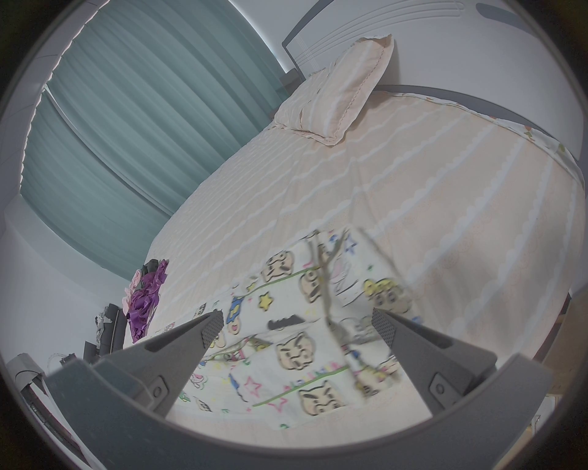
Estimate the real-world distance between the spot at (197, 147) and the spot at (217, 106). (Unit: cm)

roughly 39.4 cm

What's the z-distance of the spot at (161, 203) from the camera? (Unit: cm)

Close to 132.4 cm.

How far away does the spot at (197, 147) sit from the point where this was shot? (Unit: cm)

It's roughly 115.9 cm from the lens.

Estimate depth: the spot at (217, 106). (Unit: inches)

That's 39.8 in.

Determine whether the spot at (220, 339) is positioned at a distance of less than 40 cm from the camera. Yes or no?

Yes.

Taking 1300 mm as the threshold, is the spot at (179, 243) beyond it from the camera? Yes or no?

No.

